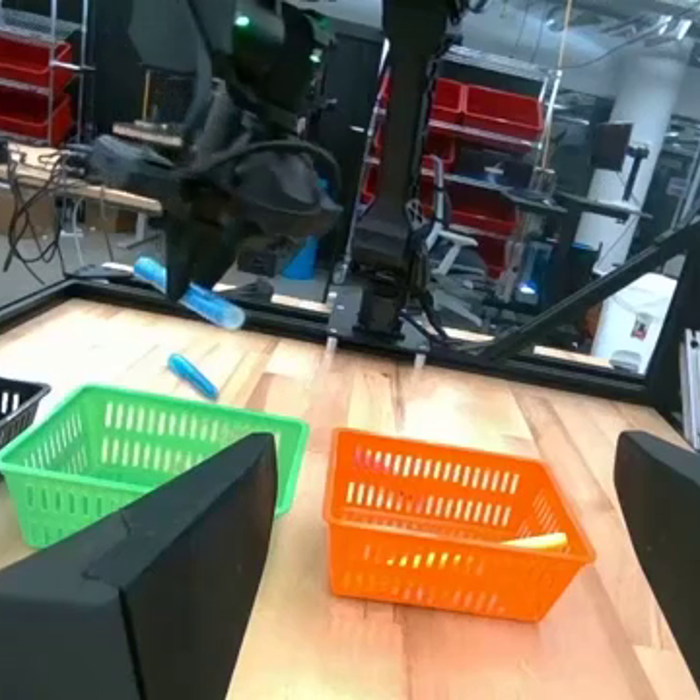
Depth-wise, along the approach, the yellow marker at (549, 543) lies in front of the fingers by 21.3 centimeters.
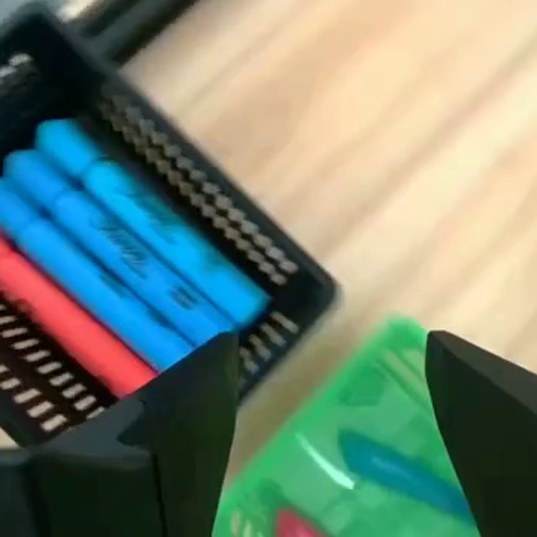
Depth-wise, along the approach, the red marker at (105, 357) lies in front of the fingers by 8.4 centimeters.
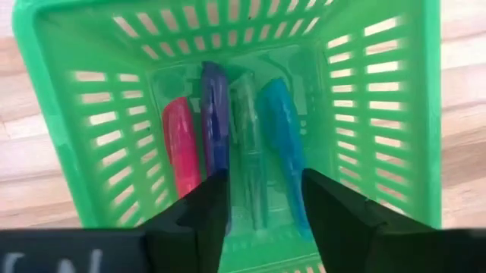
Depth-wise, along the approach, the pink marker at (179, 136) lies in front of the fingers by 1.4 centimeters.
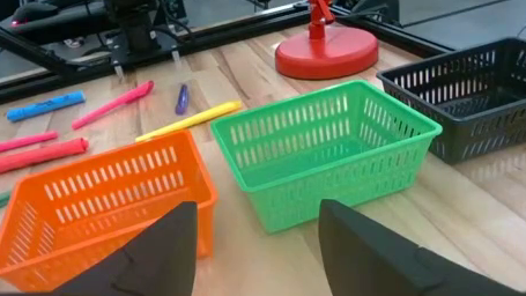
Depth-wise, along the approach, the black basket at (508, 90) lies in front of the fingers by 29.2 centimeters.
